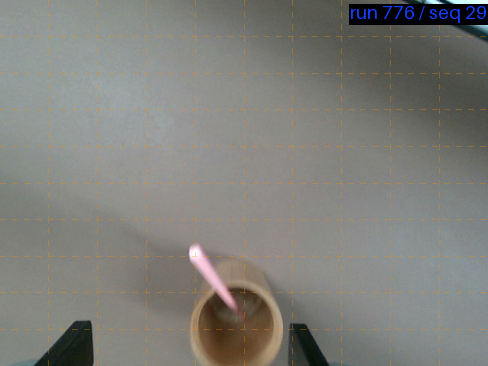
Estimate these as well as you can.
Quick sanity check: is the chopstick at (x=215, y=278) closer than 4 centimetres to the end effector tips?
No
